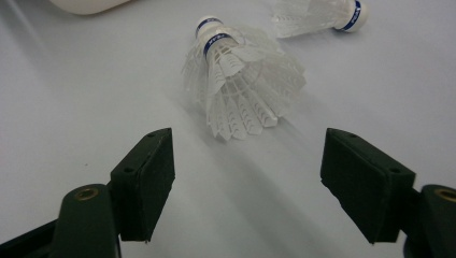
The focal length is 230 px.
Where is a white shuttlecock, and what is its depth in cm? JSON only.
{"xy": [305, 16], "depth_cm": 20.3}
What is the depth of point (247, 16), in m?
0.23
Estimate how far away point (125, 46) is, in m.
0.20
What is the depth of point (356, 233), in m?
0.13
